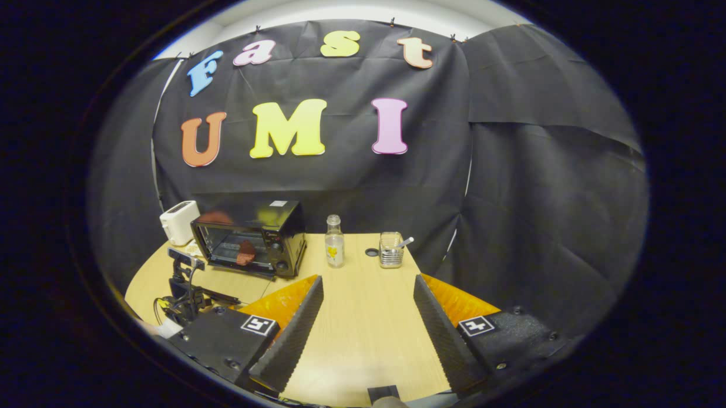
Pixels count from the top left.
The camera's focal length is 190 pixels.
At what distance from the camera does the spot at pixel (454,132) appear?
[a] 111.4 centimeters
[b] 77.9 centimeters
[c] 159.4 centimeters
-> b
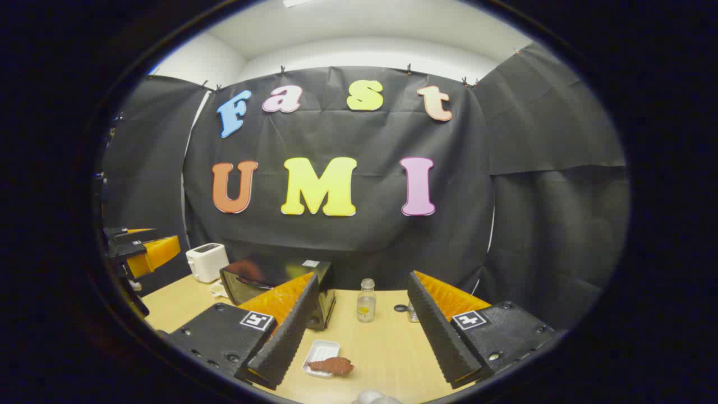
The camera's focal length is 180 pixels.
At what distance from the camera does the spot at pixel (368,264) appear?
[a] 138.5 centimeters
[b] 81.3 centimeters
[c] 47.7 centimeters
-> b
